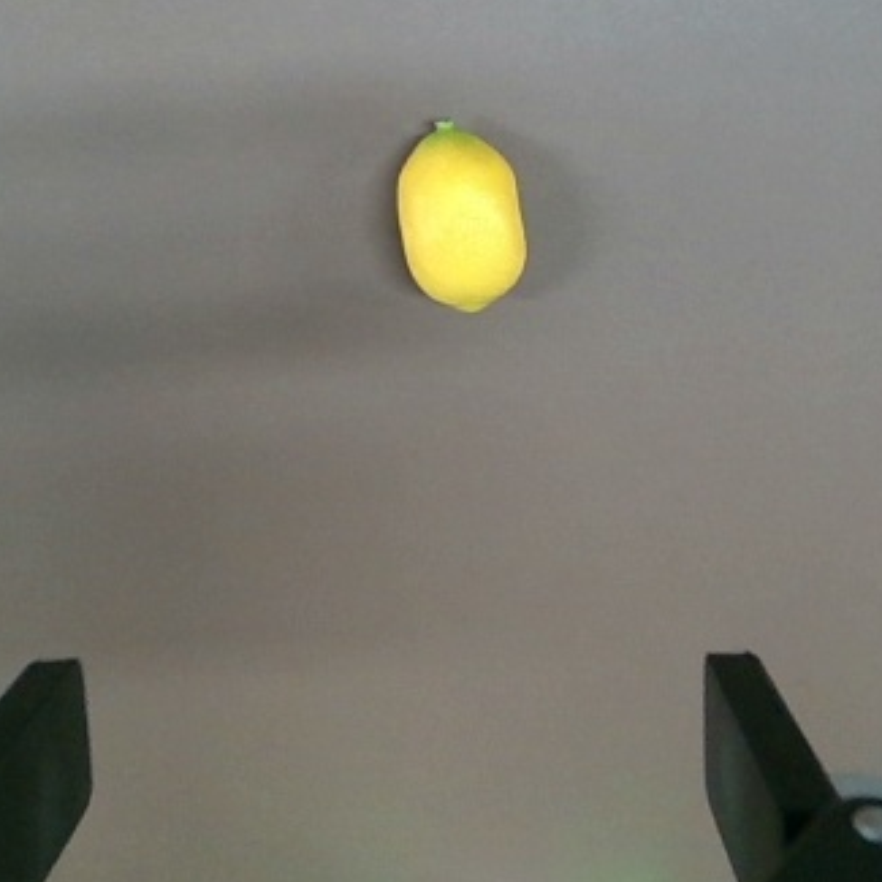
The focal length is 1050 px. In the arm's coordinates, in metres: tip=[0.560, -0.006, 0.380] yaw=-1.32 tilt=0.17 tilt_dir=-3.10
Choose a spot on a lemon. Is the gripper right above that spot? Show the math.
Lemon: at (465, 242)
Going straight down, the gripper lands at: (462, 218)
Error right in the picture ~ 0.001 m
Error up in the picture ~ -0.012 m
Picture right, in the arm's axes = (cos(yaw), sin(yaw)) = (cos(-1.32), sin(-1.32)) = (0.248, -0.969)
Picture up, in the arm's axes = (-sin(yaw), cos(yaw)) = (0.969, 0.248)
Move = error right * picture right + error up * picture up = 0.001 * (0.248, -0.969) + (-0.012) * (0.969, 0.248) = (-0.011, -0.004) m
Target = tip + move = (0.560, -0.006) + (-0.011, -0.004) = (0.549, -0.010) m
Length of the move = sqrt((-0.011)**2 + (-0.004)**2) = 0.012 m
Lined up (within 0.02 m)? 0.012 < 0.02, so yes
